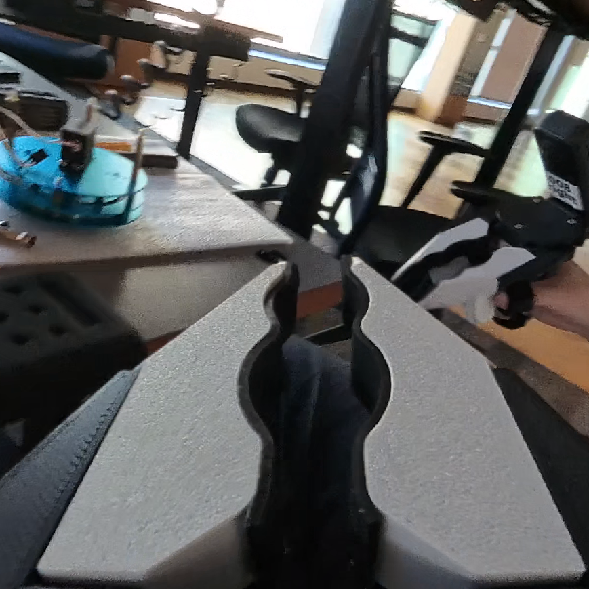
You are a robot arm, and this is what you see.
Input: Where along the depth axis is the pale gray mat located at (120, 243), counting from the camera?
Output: The pale gray mat located at (120, 243) sits about 47.3 cm away.
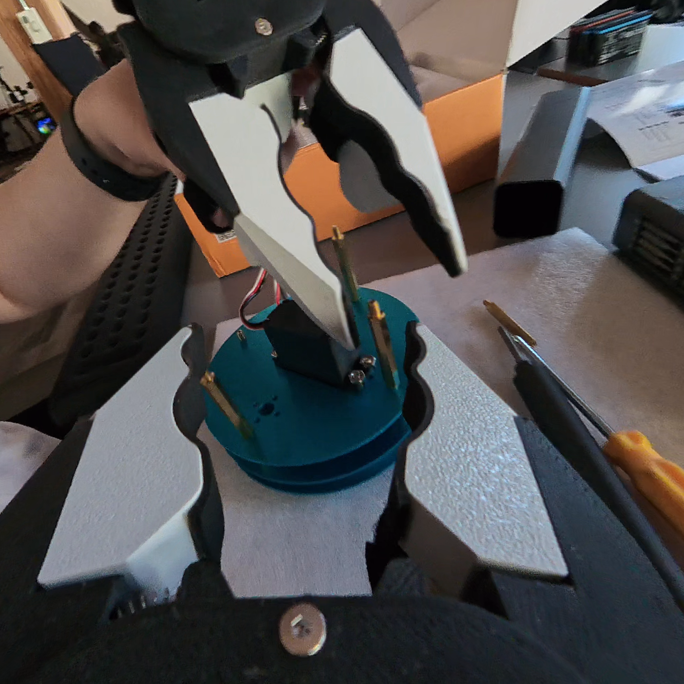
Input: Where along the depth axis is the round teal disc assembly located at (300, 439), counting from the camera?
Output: The round teal disc assembly located at (300, 439) sits about 16.8 cm away.
